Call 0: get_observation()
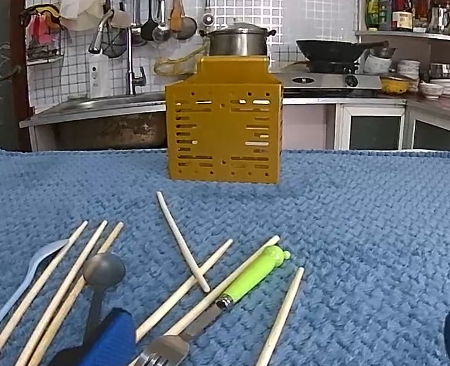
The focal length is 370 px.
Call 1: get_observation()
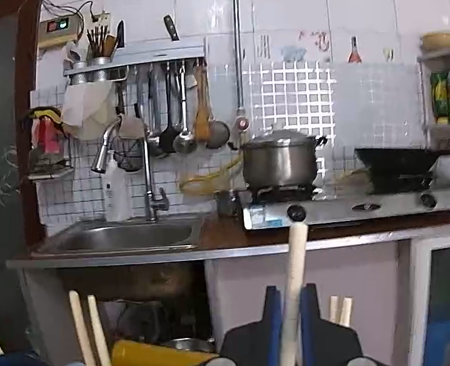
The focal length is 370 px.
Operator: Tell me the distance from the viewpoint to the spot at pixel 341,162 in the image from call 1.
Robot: Depth: 1.525 m.
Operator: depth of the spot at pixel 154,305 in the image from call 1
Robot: The spot at pixel 154,305 in the image from call 1 sits about 1.252 m away.
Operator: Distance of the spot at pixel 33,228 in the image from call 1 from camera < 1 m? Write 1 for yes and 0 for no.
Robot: 0
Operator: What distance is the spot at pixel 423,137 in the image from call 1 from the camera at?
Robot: 1.522 m.
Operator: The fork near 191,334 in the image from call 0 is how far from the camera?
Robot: Depth: 0.223 m.
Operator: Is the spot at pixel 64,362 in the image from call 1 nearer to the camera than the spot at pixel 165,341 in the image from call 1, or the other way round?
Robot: Looks like the spot at pixel 64,362 in the image from call 1.
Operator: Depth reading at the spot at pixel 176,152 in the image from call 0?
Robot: Roughly 0.506 m.
